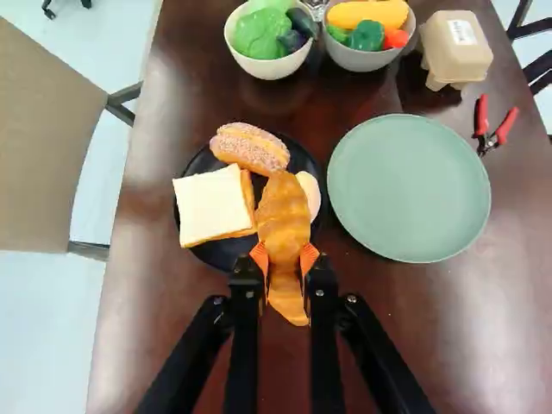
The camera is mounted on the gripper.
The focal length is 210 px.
Input: what's the real distance the round black plate at (222, 254) to the spot at (369, 224)
(a) 1.16 m (b) 0.69 m (c) 0.24 m (d) 0.41 m
Output: c
Input: How far off is the spot at (74, 357) from whoever took this picture?
(a) 1.02 m (b) 0.68 m (c) 2.34 m (d) 1.55 m
Output: a
Input: How far is the round black plate at (222, 254) from me, looking through this camera?
(a) 0.33 m (b) 0.60 m
Output: a
Input: Estimate the real-world distance between the spot at (275, 188) and the spot at (83, 223).
(a) 0.42 m (b) 2.94 m (c) 0.81 m (d) 1.54 m
Output: d
Input: Does the gap between the lens and the spot at (275, 188) exceed 0.3 m?
(a) Yes (b) No
Output: b
